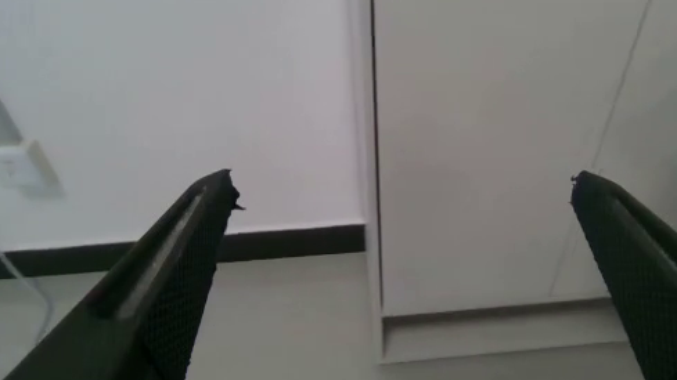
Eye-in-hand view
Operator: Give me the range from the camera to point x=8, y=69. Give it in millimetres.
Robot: 589
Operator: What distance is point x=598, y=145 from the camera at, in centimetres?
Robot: 40.1
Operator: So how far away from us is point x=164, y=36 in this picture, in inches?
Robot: 22.4
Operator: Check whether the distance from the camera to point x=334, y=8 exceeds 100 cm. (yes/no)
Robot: No.
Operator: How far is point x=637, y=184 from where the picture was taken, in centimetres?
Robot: 42.8
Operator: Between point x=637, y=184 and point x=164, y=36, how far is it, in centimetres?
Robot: 55.4
